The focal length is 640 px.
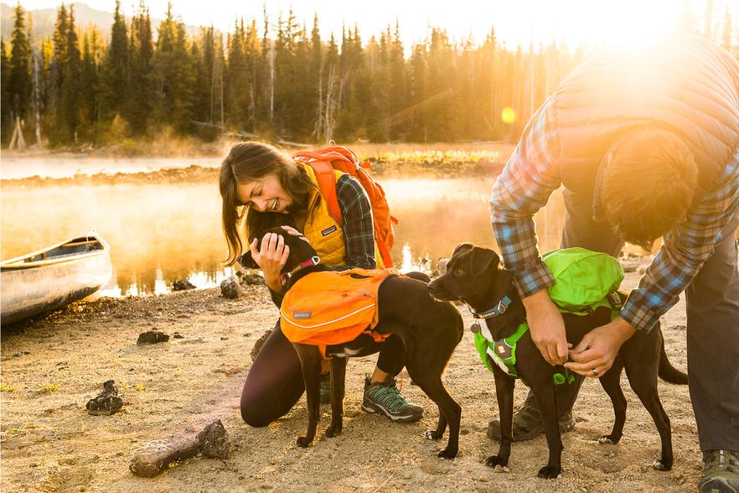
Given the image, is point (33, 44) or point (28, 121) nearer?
point (28, 121)

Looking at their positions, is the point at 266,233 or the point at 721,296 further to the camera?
the point at 266,233

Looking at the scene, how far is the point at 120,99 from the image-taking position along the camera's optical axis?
52.8 metres

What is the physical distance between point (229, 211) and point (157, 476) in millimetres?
1580

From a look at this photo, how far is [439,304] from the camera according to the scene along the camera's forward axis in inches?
137

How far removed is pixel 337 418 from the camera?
12.3 ft

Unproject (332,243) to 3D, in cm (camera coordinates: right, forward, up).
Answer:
(-24, 416, 2)

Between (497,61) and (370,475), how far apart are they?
233 ft

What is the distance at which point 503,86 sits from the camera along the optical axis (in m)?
67.2

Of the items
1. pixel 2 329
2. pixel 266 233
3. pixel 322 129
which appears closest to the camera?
pixel 266 233

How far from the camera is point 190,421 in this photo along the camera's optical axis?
401 cm

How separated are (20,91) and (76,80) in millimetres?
6175

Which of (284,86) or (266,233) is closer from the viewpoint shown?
(266,233)

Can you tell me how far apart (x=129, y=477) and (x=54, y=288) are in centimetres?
471

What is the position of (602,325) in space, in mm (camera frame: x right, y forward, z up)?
(1094, 3029, -372)

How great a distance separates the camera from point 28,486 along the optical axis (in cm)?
317

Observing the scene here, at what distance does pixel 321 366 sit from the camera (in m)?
3.76

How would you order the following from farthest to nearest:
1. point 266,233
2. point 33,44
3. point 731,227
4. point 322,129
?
1. point 33,44
2. point 322,129
3. point 266,233
4. point 731,227

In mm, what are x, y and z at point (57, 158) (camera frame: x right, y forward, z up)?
(-19155, 39531, 5374)

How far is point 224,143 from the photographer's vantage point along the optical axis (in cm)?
4544

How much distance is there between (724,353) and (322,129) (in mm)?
49536

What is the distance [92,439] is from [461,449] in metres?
2.12

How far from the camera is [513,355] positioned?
10.1 ft
